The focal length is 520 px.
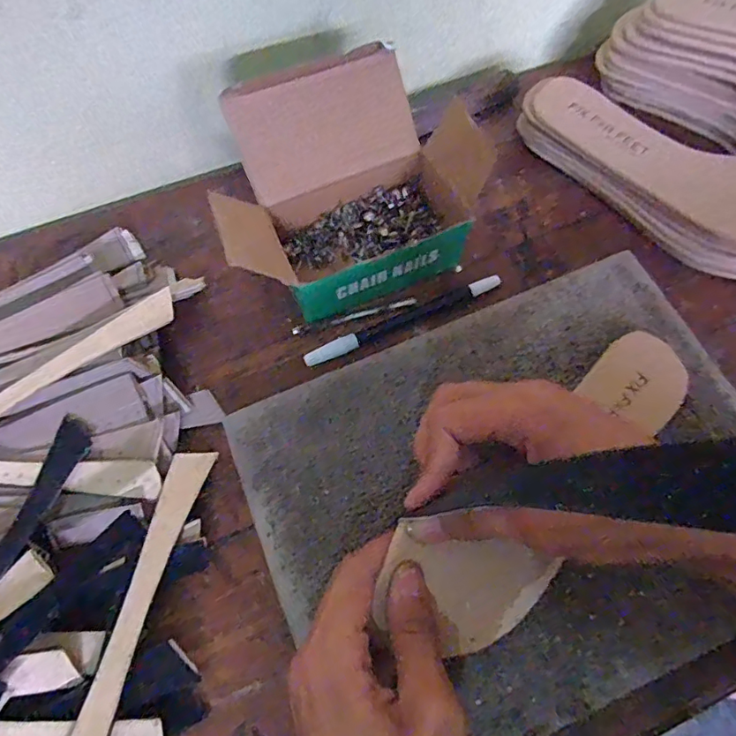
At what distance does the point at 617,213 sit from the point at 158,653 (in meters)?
0.42

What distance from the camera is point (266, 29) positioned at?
13.59 inches

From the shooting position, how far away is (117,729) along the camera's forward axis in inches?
9.62

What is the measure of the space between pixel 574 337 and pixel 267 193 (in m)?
0.22

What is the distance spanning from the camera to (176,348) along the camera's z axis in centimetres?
34.9

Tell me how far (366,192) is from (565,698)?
1.085ft

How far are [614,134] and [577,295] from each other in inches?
5.11

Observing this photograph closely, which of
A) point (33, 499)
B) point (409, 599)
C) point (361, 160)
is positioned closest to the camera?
point (409, 599)

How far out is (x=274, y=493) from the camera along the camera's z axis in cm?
29.4

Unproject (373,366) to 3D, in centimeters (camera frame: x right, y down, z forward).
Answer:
(0.4, -0.1, 32.5)

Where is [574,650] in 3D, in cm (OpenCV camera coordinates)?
(10.4, 14.3, 26.2)

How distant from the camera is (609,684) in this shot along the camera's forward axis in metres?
0.26

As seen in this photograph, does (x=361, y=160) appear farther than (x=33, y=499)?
Yes

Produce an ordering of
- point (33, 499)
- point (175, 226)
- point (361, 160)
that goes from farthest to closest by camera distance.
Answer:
point (175, 226) → point (361, 160) → point (33, 499)

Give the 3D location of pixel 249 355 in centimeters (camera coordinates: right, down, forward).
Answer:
(-8.0, -0.9, 34.9)

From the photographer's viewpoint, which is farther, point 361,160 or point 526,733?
point 361,160

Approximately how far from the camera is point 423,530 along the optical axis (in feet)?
0.81

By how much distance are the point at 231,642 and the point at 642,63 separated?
0.50 meters

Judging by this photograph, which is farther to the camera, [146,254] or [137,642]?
[146,254]

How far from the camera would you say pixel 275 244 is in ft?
1.08

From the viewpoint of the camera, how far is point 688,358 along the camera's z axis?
1.067 feet

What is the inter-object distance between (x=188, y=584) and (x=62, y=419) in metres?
0.12

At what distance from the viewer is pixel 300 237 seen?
374mm
